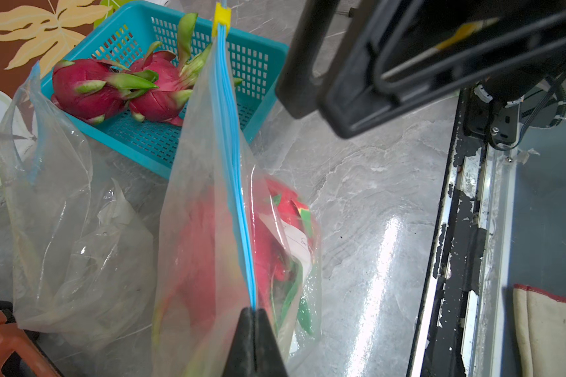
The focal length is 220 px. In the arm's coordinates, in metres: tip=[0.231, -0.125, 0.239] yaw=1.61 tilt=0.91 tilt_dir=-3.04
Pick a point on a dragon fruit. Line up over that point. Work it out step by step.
Dragon fruit: pixel (93, 90)
Spot straight below the gripper: (268, 312)
Gap right in the image: about -0.231 m
Gap up in the image: about 0.266 m
Image right, in the arm's axes = (cos(yaw), sin(yaw)) = (cos(1.61), sin(1.61)) = (-0.039, 0.999)
Image up, in the arm's axes = (-sin(yaw), cos(yaw)) = (-0.999, -0.039)
Move = gap right * image right + gap up * image up = -0.231 * (-0.039, 0.999) + 0.266 * (-0.999, -0.039) = (-0.257, -0.241) m
New position = tip + move = (0.231, -0.125) + (-0.257, -0.241) = (-0.026, -0.366) m
Distance to move = sqrt((-0.257)^2 + (-0.241)^2) = 0.352 m
Already lined up (within 0.02 m)? 0.352 >= 0.02, so no
